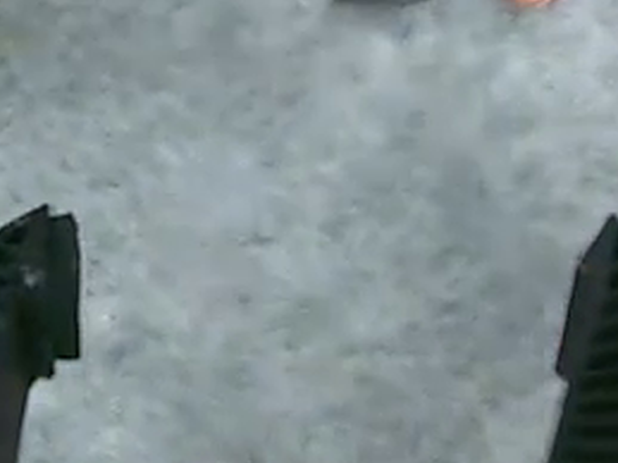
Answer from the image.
camera depth of the spot at pixel (220, 132): 0.190 metres
additional distance the spot at pixel (466, 442) beyond the spot at pixel (139, 156): 0.035 metres
the spot at pixel (256, 347) depth value: 0.218 metres
the spot at pixel (471, 251) depth: 0.203 metres
the spot at pixel (158, 113) depth: 0.188 metres
direct distance the spot at pixel (139, 156)–the spot at pixel (256, 347): 0.048 metres
distance from the spot at pixel (220, 132) to the spot at pixel (466, 442): 0.083 metres
the spot at pixel (266, 39) depth from viewpoint: 0.179 metres
